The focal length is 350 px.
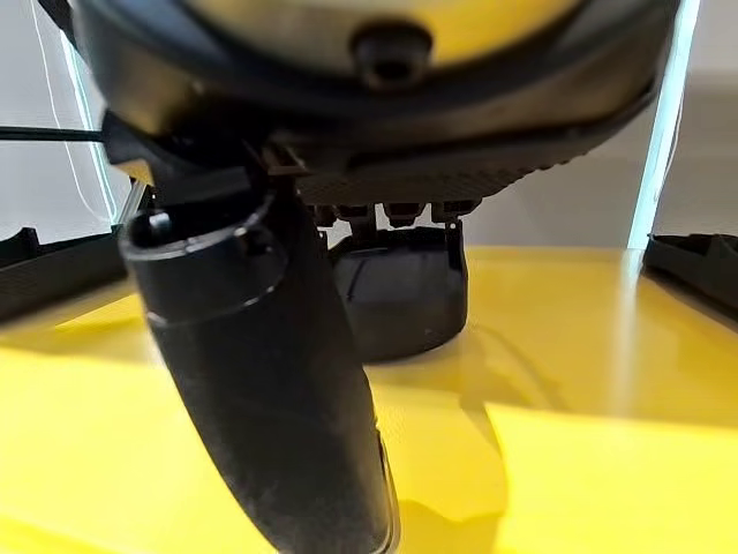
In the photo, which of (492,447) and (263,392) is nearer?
(263,392)

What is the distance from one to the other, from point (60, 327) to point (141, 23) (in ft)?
1.173

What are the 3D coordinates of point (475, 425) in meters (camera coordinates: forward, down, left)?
(0.156, 0.063, -0.049)

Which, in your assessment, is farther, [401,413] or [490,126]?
[401,413]

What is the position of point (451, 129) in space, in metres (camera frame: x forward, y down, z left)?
(0.050, -0.022, -0.012)

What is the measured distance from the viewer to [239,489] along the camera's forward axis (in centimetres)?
6.4

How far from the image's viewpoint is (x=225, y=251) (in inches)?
1.92

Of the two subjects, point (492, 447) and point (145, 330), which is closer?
point (492, 447)

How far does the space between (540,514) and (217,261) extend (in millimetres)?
140

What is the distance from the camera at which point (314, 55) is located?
0.042 meters

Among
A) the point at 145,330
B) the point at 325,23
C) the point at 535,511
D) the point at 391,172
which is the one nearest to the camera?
the point at 325,23

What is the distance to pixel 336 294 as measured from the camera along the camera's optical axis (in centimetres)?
6.6

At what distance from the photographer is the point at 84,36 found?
4.3 centimetres

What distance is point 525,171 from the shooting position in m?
0.062

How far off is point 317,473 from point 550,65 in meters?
0.074

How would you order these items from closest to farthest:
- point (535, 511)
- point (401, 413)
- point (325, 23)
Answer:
1. point (325, 23)
2. point (535, 511)
3. point (401, 413)

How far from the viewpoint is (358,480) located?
0.073 m

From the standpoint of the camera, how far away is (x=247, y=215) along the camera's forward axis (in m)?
0.052

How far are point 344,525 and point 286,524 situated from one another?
0.041ft

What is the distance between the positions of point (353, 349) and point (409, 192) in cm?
3.5

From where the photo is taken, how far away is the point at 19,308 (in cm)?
30.5

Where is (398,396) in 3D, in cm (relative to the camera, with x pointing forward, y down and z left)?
(18.0, 5.7, -1.6)
